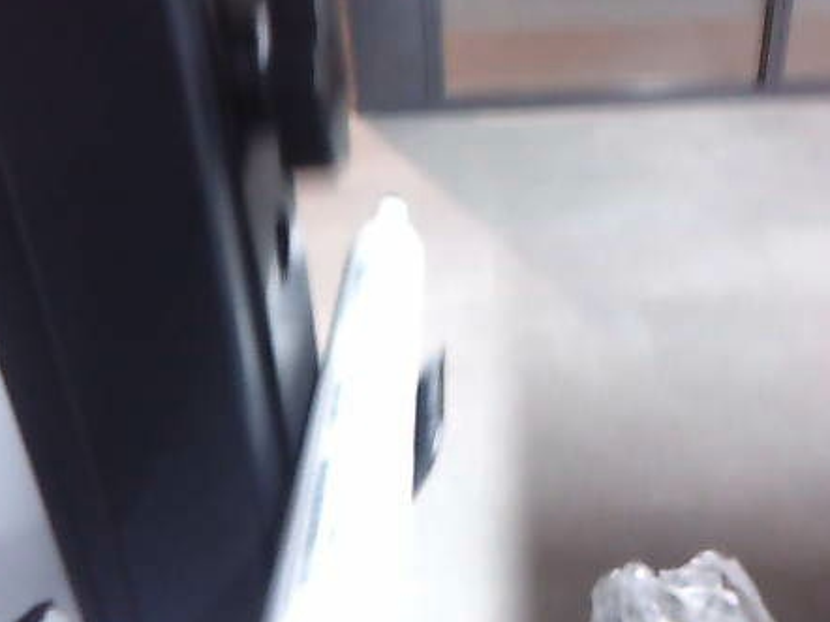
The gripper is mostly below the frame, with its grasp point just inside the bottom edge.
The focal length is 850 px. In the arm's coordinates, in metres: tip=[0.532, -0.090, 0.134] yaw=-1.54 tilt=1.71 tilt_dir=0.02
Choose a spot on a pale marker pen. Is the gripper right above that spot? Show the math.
Pale marker pen: pixel (352, 433)
Spot straight below the gripper: (329, 609)
Gap right in the image ~ 0.002 m
Gap up in the image ~ 0.020 m
Image right, in the arm's axes = (cos(yaw), sin(yaw)) = (cos(-1.54), sin(-1.54)) = (0.031, -1.000)
Image up, in the arm's axes = (-sin(yaw), cos(yaw)) = (1.000, 0.031)
Move = gap right * image right + gap up * image up = 0.002 * (0.031, -1.000) + 0.020 * (1.000, 0.031) = (0.020, -0.001) m
Target = tip + move = (0.532, -0.090) + (0.020, -0.001) = (0.552, -0.091) m
Distance to move = sqrt(0.020**2 + (-0.001)**2) = 0.02002 m
Lined up (within 0.02 m)? 0.02002 >= 0.02, so no
